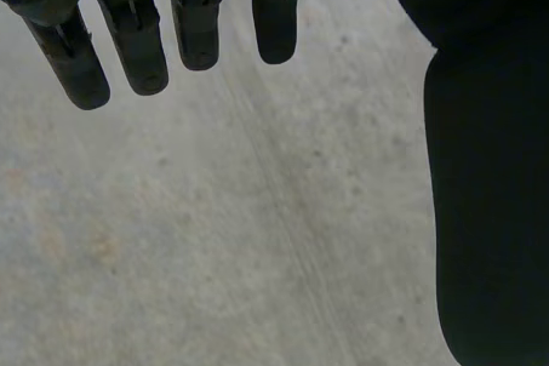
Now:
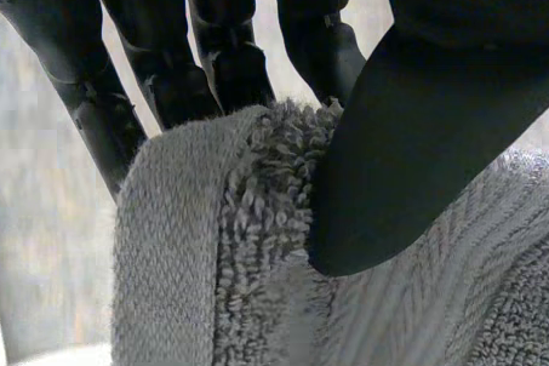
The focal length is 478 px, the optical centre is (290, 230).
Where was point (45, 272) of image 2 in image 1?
out of view
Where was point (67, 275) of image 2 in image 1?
out of view
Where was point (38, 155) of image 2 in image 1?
out of view
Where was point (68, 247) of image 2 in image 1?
out of view
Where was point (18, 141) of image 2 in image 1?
out of view
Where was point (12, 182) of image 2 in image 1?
out of view
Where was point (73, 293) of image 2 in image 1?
out of view
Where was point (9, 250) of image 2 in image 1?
out of view
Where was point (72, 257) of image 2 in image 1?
out of view
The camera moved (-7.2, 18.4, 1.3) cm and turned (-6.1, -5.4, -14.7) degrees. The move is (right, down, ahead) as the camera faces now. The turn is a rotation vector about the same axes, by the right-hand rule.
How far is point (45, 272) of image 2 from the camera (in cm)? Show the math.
Same point in image 1: out of view, so can't triangulate
Estimated depth: about 61.4 cm
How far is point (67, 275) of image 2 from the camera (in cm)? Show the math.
Same point in image 1: out of view, so can't triangulate
Estimated depth: about 61.8 cm
